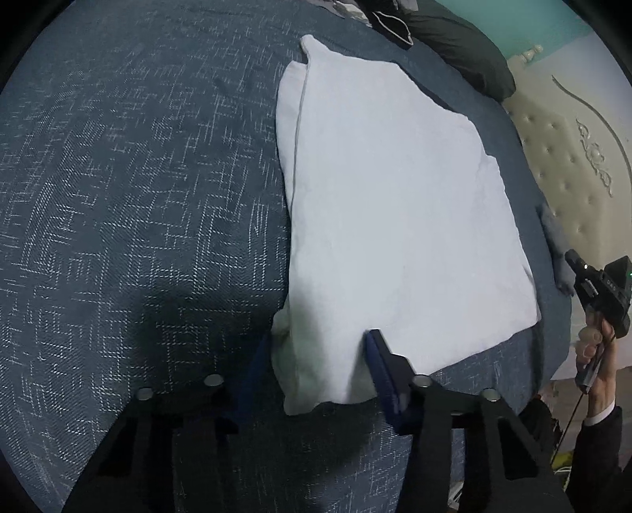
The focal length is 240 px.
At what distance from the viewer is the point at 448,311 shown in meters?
0.183

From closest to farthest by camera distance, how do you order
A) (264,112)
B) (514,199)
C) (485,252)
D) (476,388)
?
(264,112), (476,388), (485,252), (514,199)

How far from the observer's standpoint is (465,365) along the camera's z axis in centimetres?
18.7

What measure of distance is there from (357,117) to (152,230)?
0.578 ft

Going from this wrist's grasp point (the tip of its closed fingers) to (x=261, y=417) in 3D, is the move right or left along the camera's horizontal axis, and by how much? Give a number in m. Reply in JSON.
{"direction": "left", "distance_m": 0.028}

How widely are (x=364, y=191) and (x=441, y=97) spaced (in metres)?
0.451

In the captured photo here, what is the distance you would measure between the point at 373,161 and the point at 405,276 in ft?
0.300

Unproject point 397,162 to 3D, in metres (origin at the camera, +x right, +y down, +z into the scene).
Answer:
(0.069, -0.089, 0.188)

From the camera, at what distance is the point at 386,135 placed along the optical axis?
188 mm

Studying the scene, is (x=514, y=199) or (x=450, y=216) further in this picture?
(x=514, y=199)

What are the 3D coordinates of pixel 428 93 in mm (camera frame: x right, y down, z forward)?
(167, -260, 269)

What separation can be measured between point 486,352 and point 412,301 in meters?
0.149

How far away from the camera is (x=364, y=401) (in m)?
0.125

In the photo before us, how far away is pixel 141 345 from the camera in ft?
0.282

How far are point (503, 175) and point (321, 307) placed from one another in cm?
61.9

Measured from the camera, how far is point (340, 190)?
5.99 inches

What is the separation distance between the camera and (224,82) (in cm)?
13.6

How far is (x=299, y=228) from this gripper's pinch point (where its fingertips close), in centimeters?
5.6

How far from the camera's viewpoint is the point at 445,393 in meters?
0.071

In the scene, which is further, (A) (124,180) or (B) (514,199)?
(B) (514,199)

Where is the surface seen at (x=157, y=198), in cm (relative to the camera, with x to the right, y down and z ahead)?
(-8.5, -3.5, 10.4)

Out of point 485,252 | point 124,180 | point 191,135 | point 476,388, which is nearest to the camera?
point 124,180

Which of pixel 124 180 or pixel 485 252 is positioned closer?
pixel 124 180

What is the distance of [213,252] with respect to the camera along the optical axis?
0.114 metres

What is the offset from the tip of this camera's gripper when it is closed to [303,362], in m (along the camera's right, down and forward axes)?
(-0.007, 0.015, -0.015)

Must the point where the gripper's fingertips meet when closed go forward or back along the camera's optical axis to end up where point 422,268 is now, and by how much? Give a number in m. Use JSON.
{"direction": "forward", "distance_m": 0.046}

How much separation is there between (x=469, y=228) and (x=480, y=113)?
2.221 feet
